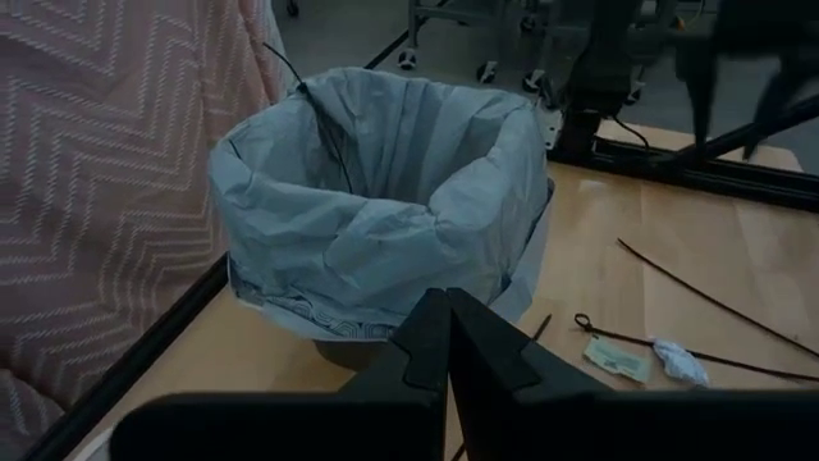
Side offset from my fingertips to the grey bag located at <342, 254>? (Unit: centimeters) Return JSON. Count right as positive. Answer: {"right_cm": -5.0}
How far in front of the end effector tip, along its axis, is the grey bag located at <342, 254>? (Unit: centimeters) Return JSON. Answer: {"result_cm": 11.9}
